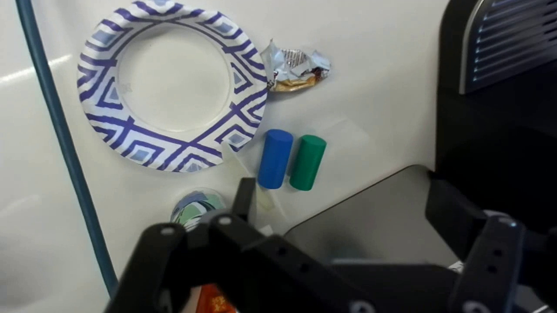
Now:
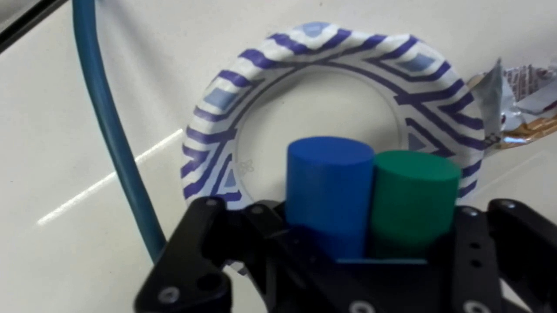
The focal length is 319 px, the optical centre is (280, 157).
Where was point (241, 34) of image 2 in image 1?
out of view
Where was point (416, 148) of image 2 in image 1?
[237, 81]
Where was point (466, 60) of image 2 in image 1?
[270, 38]
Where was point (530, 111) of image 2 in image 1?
[295, 74]
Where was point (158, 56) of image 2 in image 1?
out of view
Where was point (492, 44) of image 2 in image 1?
[284, 33]
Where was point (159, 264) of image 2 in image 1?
on the gripper
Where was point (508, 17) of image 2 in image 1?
[293, 19]
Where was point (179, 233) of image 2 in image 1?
on the gripper
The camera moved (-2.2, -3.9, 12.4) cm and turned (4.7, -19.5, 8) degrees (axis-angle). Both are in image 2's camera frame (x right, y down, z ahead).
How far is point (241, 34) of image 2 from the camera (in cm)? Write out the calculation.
Same point in image 1: out of view, so can't triangulate
Depth: about 16.3 cm
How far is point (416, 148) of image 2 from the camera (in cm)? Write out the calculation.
Same point in image 1: (237, 81)
Lens distortion: small
Without the rotation = (237, 81) rotated by (-4.7, 19.5, -8) degrees = (338, 107)
Parallax in x = 338 - 416 = -78 px
Pixels from centre = 338 - 280 = 58 px
Depth = (focal length * move right - pixels from centre * move ahead) / parallax = (319 * (-2.2) - 58 * 12.4) / (-78) = (-701.8 - 719.2) / (-78) = -1421 / (-78) = 18.2 cm
